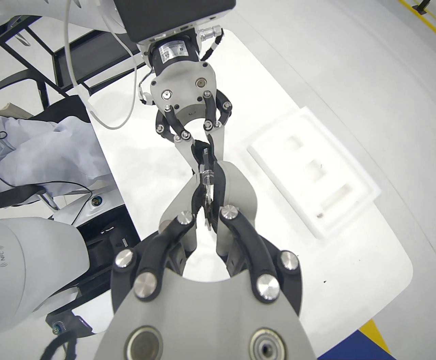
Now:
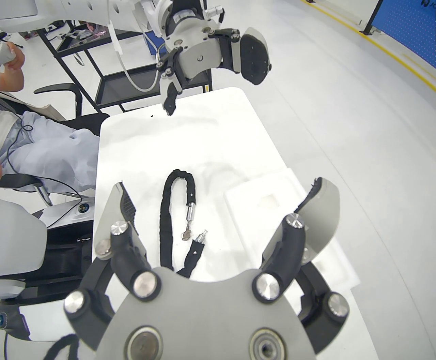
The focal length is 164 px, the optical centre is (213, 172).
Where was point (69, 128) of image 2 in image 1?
[46, 122]
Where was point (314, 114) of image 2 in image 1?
[295, 48]
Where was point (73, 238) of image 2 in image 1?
[96, 232]
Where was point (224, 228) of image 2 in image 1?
[256, 178]
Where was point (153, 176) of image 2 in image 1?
[169, 147]
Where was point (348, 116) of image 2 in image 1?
[328, 44]
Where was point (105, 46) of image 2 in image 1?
[37, 20]
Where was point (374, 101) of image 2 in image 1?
[350, 24]
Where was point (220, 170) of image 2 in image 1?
[235, 125]
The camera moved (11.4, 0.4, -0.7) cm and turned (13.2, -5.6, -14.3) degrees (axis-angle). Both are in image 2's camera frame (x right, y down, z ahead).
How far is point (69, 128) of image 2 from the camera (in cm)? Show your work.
Same point in image 1: (46, 122)
Lens distortion: too large to triangulate
Depth ≈ 73.9 cm
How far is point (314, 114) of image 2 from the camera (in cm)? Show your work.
Same point in image 1: (295, 48)
Lens distortion: too large to triangulate
Depth ≈ 136.6 cm
